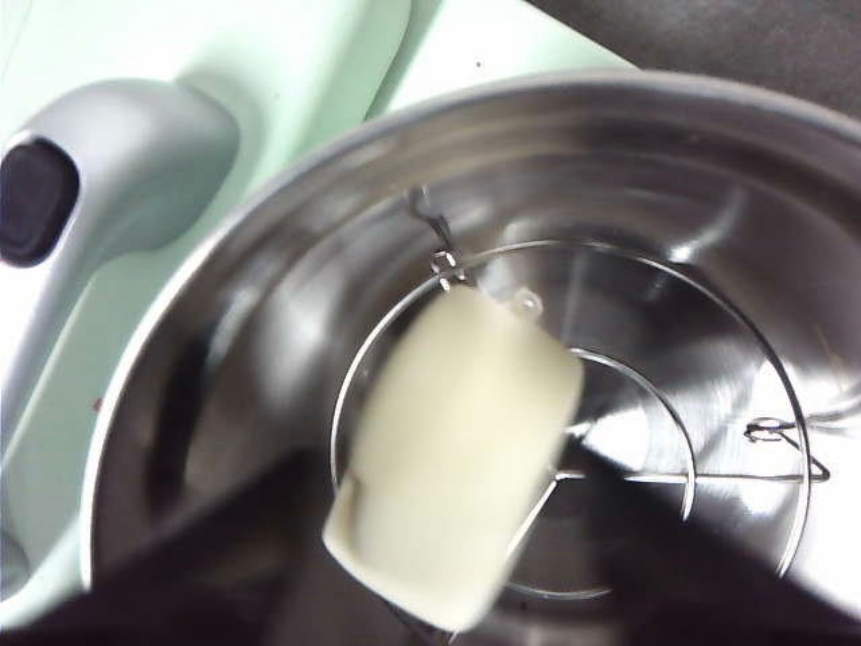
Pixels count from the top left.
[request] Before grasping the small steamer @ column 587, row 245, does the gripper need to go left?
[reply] no
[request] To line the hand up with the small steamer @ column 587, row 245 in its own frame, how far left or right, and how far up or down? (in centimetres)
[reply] right 2.9 centimetres, up 4.1 centimetres
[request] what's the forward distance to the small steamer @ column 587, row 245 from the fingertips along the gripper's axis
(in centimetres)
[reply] 1.8 centimetres
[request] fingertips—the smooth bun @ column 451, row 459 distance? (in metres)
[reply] 0.020 metres
